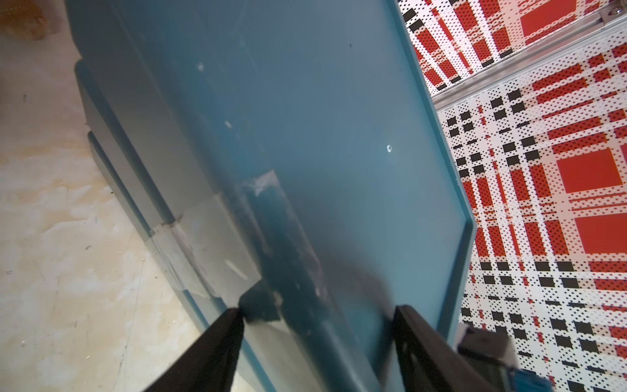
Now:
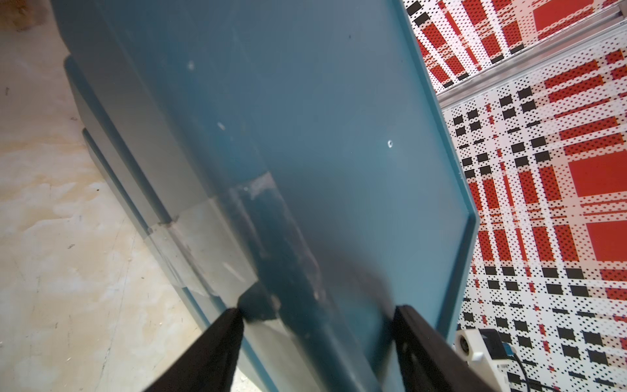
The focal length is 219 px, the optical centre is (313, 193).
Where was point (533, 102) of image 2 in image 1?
[522, 103]
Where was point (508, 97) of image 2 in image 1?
[499, 99]
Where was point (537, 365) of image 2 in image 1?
[532, 356]
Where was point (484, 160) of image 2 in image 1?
[477, 160]
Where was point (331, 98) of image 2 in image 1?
[349, 103]
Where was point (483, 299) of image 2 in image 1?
[480, 294]
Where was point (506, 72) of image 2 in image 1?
[496, 75]
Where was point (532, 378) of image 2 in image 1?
[528, 369]
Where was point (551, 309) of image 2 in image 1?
[544, 301]
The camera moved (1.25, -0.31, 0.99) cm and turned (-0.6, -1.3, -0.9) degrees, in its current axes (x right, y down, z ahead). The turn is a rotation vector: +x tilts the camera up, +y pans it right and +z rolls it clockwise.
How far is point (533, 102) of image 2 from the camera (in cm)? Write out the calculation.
Match in image 1: (522, 103)
Lens distortion: small
Without the rotation = (522, 103) rotated by (0.6, 1.3, 0.9) degrees = (534, 102)
Shift in x = 534 - 533 = 1 px, too small to triangulate
Depth by eye ≈ 50.3 cm
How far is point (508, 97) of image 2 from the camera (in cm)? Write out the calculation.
Match in image 1: (499, 99)
Lens distortion: small
Without the rotation = (499, 99) rotated by (0.6, 1.3, 0.9) degrees = (510, 97)
Shift in x = 510 - 508 = 2 px, too small to triangulate
Depth by eye ≈ 53.4 cm
